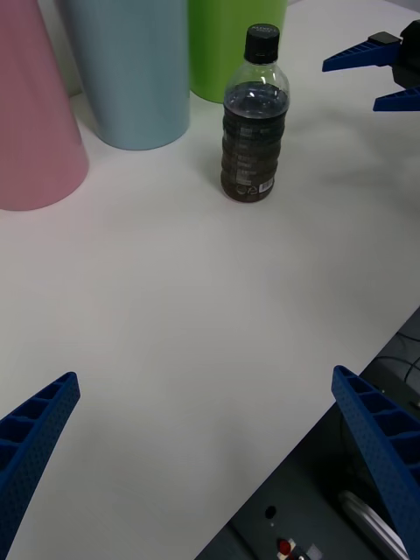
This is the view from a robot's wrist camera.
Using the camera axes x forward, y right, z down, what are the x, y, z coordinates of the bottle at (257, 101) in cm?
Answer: (33.5, 4.8, -17.6)
